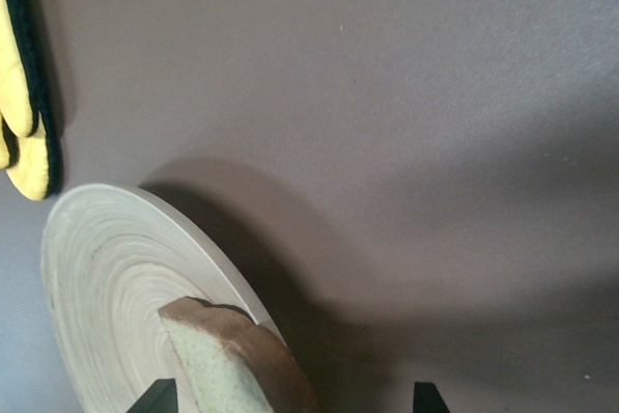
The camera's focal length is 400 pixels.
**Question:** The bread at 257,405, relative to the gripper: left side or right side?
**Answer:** left

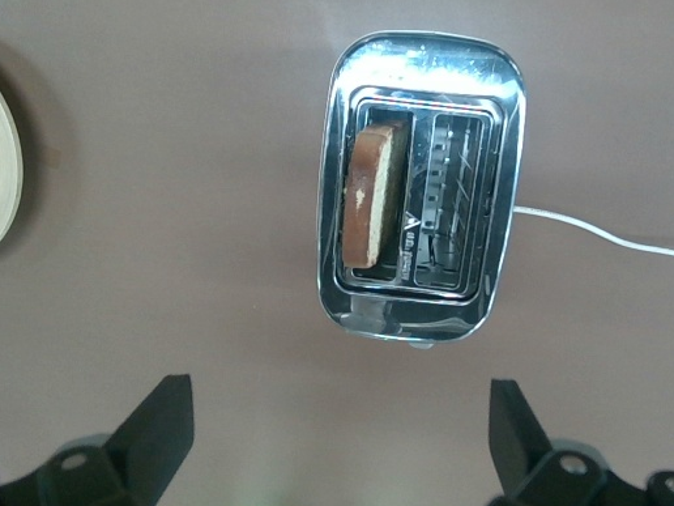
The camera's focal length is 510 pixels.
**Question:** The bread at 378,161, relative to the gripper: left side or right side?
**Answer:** right

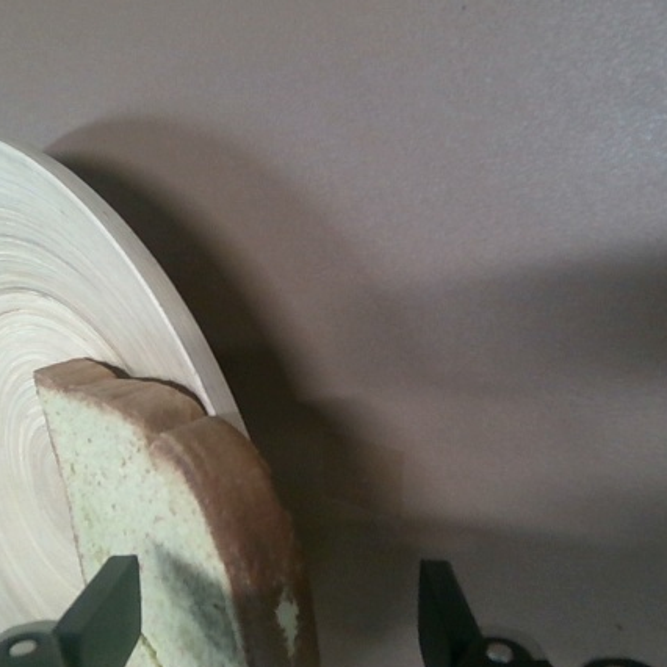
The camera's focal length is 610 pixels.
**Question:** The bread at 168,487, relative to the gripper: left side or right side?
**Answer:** left

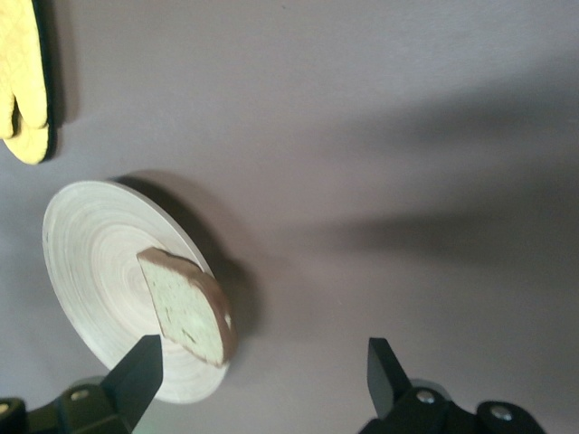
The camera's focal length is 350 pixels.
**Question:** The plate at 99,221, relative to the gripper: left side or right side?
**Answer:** left

